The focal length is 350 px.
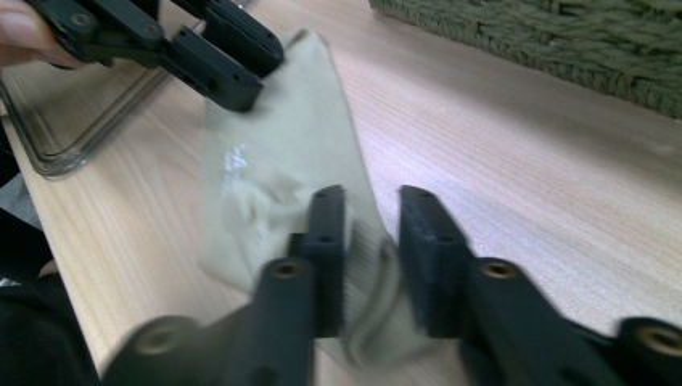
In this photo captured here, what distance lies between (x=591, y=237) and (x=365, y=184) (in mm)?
73

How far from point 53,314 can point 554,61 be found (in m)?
0.311

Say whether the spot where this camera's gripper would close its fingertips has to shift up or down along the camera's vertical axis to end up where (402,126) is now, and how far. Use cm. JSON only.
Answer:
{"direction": "up", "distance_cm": 3.3}

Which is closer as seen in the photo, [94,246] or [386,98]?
[386,98]

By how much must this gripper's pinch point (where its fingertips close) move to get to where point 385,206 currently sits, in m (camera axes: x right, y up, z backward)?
(0.006, 0.002, -0.001)

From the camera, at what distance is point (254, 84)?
0.499 feet

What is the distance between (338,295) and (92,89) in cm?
24.9

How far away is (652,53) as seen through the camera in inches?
3.88

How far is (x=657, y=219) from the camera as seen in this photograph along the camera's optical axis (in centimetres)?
9.9

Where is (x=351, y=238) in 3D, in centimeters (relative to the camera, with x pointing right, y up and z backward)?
(0.3, -1.4, -10.4)

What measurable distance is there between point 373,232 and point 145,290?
4.25 inches

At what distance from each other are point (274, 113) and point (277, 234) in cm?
6.7

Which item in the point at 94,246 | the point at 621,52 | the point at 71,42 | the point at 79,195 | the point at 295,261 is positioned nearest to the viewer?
the point at 295,261

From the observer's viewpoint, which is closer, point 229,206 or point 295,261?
point 295,261

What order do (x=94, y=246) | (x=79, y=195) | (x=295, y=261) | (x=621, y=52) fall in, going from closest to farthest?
1. (x=295, y=261)
2. (x=621, y=52)
3. (x=94, y=246)
4. (x=79, y=195)

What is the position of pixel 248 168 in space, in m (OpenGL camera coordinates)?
(-0.041, 0.010, -0.154)

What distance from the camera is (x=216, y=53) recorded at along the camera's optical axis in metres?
0.148

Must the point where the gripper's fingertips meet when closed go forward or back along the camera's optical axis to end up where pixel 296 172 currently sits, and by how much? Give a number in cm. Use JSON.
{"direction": "forward", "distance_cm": 2.3}

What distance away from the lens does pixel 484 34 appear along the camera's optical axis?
0.135 meters

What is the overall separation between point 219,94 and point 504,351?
0.146 meters

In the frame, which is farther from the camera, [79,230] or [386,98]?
[79,230]

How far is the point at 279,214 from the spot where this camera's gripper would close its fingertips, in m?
0.032

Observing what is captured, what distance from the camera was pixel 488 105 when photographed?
132 mm

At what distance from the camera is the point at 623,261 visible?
0.097 m

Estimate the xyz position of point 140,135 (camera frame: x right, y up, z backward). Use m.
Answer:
(-0.113, 0.032, -0.196)

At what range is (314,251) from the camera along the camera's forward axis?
73mm

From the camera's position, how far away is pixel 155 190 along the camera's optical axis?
17.3cm
